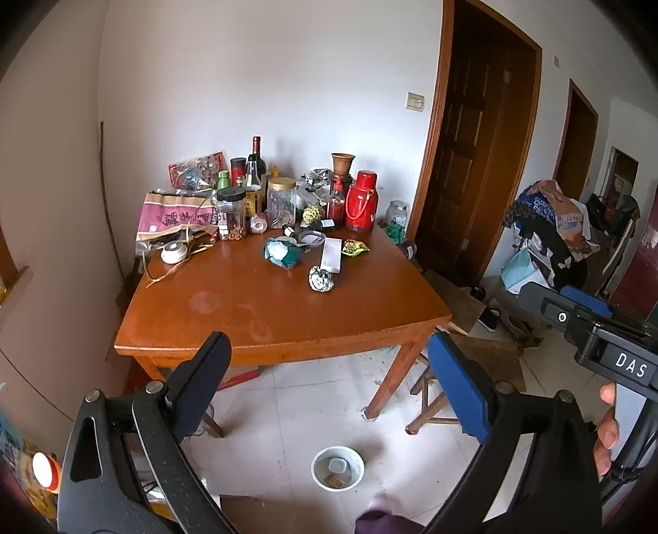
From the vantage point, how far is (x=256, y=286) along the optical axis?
1.851 feet

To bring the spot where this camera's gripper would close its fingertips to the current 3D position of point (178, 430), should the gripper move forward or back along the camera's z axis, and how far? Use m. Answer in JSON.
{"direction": "back", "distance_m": 0.068}

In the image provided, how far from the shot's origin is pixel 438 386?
1.097 m

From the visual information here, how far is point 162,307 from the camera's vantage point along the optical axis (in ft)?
1.545

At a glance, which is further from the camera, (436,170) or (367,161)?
(436,170)

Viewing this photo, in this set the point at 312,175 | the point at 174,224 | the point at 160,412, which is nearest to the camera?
the point at 160,412

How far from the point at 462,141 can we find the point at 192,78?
5.805 feet

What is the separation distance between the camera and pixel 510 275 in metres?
1.245

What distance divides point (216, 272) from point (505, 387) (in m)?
0.623

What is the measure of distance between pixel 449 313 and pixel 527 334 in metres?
1.320

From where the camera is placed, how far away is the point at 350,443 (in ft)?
2.812

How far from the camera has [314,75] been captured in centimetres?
76.6

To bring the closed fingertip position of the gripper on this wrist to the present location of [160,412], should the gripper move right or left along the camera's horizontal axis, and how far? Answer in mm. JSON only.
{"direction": "left", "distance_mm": 54}

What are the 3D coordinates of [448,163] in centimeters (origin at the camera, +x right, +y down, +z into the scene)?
(95.2, -80.4, 171.7)

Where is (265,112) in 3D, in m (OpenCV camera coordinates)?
(-0.235, -0.580, 0.814)

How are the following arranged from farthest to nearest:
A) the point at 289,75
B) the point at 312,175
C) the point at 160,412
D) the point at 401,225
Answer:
1. the point at 401,225
2. the point at 312,175
3. the point at 289,75
4. the point at 160,412

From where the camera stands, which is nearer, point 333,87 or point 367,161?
point 333,87

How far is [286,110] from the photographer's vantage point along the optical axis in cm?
83.0

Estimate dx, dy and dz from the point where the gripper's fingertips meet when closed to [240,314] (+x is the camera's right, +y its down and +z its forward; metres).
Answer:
(-0.177, 0.066, 0.358)

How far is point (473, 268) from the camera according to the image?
5.767 feet

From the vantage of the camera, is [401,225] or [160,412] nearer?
[160,412]

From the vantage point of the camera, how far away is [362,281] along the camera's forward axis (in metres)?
0.615

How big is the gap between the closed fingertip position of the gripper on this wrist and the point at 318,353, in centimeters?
41.9

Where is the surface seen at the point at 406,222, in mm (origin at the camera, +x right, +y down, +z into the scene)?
(383, -209, 1189)

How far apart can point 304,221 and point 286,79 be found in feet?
1.833

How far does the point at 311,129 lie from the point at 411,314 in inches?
30.86

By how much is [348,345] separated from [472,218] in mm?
1639
